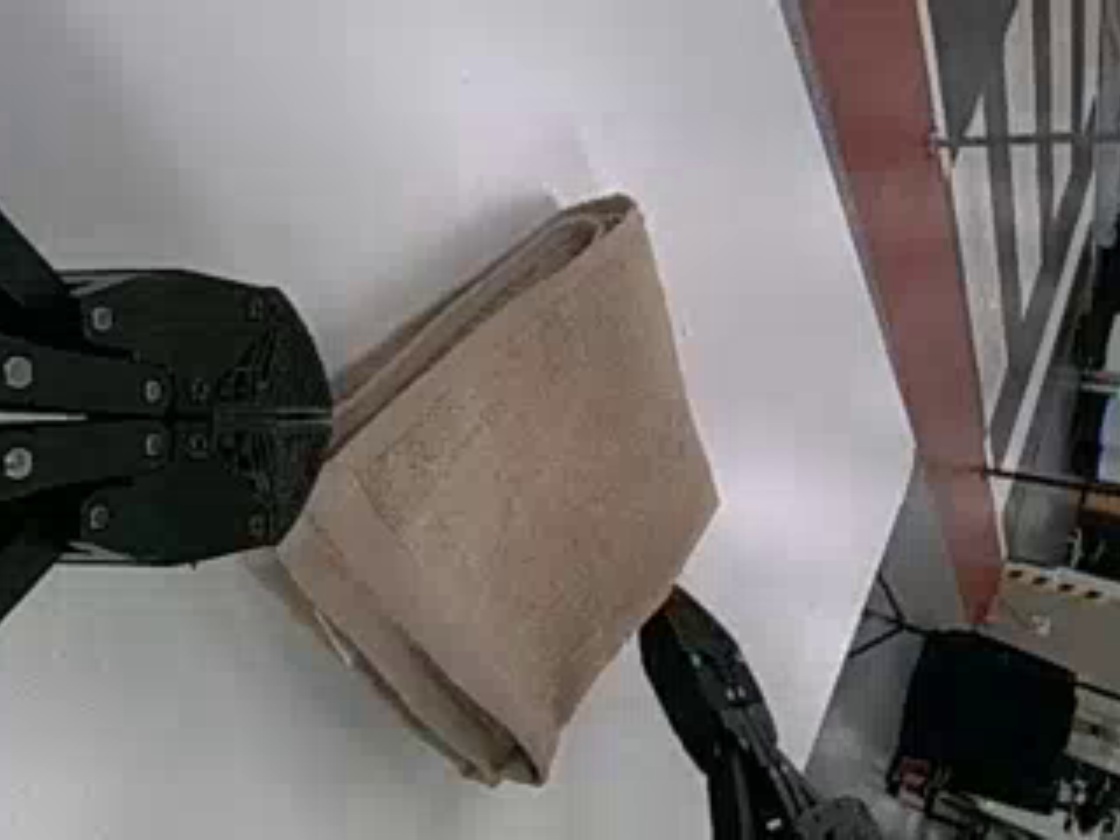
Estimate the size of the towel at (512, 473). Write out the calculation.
True span ≈ 20.4 cm
Edge pixels: (375, 681), (653, 260)
Apparent span = √((653 - 375)² + (681 - 260)²) = 505 px
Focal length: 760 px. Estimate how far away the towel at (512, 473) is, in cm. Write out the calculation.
Distance from the camera = focal length × true span / apparent span = 760 × 20.4 / 505 = 30.7 cm
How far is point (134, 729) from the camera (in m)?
0.235
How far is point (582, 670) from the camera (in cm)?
34.6
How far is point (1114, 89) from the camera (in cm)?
614.5
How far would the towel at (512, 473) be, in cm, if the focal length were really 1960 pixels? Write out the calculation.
Distance from the camera = focal length × true span / apparent span = 1960 × 20.4 / 505 = 79.2 cm
